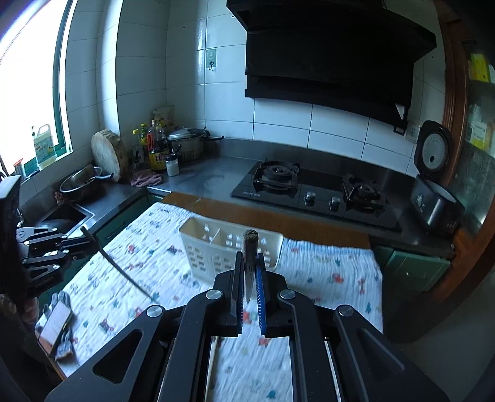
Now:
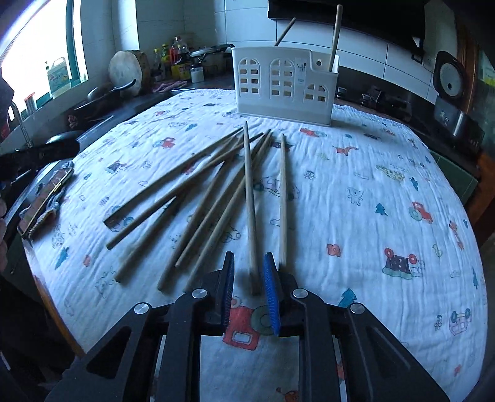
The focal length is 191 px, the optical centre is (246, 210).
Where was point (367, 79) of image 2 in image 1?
[342, 162]
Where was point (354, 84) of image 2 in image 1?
[329, 169]
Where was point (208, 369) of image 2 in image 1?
out of view
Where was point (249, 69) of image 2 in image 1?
[195, 254]
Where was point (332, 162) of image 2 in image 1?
[249, 356]
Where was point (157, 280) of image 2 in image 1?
out of view
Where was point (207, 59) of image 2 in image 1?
[183, 145]
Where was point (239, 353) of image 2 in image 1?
out of view
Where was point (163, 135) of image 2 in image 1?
[134, 301]
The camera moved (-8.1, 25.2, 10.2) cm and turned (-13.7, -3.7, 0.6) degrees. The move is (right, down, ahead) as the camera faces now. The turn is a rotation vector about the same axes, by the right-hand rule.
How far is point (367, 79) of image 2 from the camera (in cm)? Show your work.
Same point in image 1: (342, 162)
Lens distortion: too large to triangulate
Estimated depth ≈ 72.0 cm
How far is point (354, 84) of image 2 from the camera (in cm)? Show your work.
Same point in image 1: (329, 169)
Lens distortion: too large to triangulate
Estimated depth ≈ 78.2 cm
